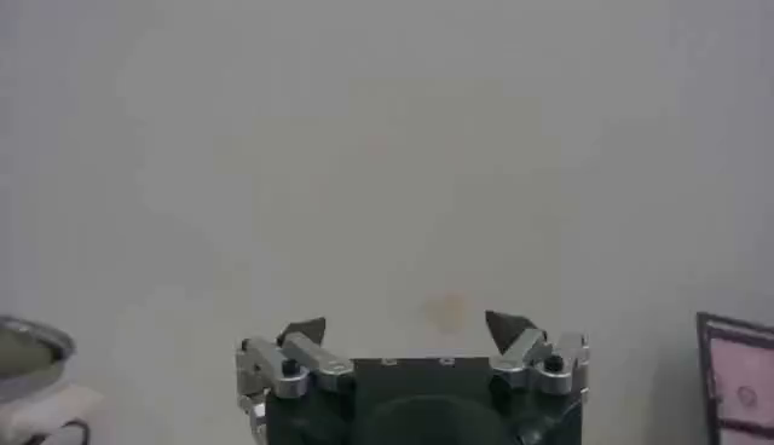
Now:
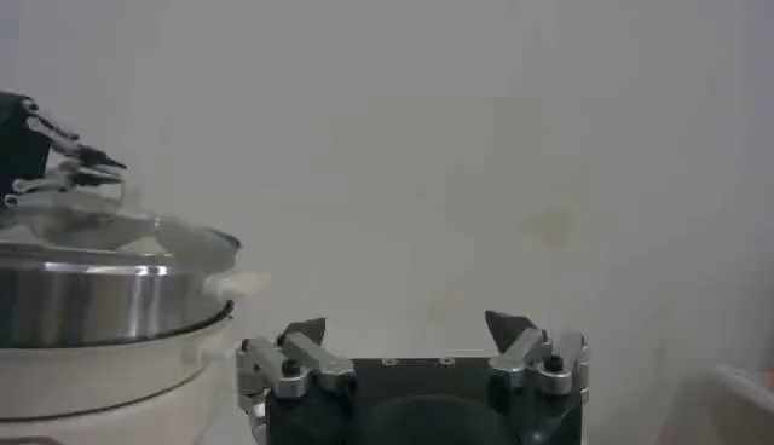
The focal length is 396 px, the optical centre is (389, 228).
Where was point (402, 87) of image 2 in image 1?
[294, 170]
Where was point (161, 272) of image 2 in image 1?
out of view
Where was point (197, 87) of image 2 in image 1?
[71, 158]
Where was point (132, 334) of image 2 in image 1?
out of view
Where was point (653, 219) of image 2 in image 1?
[538, 304]
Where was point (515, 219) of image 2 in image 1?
[407, 305]
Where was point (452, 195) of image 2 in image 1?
[344, 280]
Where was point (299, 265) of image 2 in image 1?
[175, 355]
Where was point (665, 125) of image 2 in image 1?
[544, 215]
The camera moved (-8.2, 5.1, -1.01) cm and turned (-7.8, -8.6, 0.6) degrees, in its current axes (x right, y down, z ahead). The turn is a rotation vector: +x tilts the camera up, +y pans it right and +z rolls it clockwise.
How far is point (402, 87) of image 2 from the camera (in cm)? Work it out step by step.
In image 1: (294, 170)
Lens distortion: small
Without the rotation = (294, 170) rotated by (7.8, 8.6, -0.6) degrees = (352, 116)
Parallax in x = 352 - 402 = -50 px
Pixels from centre = 352 - 389 = -37 px
Depth = (focal length * move right - pixels from centre * move ahead) / parallax = (396 * (-8.2) - (-37) * (-1.01)) / (-50) = (-3247.2 - 37.37) / (-50) = -3284.57 / (-50) = 65.7 cm
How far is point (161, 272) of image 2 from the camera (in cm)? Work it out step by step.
In image 1: out of view, so can't triangulate
Depth by eye: about 32.8 cm
